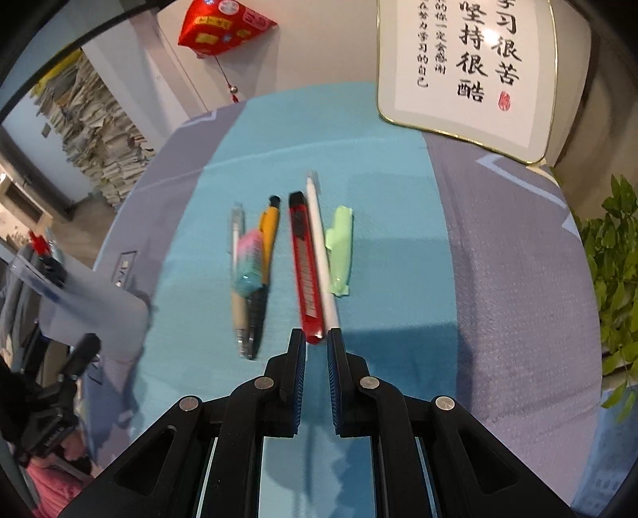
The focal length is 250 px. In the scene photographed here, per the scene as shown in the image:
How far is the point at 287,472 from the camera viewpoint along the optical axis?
114 mm

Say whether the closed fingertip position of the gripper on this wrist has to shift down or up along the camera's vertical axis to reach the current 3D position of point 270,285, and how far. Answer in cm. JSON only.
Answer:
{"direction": "up", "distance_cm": 2.7}

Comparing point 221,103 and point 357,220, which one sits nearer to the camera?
point 357,220

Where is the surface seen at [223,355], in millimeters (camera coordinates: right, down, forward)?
(-66, 58, 157)

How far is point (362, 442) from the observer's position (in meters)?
0.115

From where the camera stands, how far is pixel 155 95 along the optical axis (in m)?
0.434

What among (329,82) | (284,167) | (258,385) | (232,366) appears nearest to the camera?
(258,385)

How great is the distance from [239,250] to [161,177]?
237 mm

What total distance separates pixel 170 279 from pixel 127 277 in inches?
3.21

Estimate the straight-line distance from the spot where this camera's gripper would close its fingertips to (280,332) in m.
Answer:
0.037

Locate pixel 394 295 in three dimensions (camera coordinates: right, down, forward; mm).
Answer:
(49, 15, 150)

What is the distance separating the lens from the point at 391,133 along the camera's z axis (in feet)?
0.709

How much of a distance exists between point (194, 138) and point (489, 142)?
0.405 metres

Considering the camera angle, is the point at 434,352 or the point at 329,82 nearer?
the point at 434,352

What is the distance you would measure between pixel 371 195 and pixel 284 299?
0.106 metres

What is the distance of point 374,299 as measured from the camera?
152 millimetres

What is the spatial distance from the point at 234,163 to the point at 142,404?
263mm

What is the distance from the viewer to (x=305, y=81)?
46.2 centimetres

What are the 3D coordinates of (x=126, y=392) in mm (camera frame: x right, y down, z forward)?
(-178, 112, 156)

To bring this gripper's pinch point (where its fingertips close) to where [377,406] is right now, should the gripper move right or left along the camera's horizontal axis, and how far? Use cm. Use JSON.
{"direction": "right", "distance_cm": 1.7}

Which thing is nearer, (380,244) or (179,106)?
(380,244)

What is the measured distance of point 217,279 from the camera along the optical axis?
18.6 cm

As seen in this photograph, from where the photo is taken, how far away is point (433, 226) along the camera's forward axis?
16.4 cm

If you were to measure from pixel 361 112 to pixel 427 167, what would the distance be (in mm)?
121

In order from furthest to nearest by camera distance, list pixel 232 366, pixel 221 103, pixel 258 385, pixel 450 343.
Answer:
pixel 221 103
pixel 232 366
pixel 450 343
pixel 258 385

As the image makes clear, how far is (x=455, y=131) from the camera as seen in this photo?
190 millimetres

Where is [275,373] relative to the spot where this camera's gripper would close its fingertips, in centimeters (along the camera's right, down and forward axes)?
(-1.7, 0.1, -4.5)
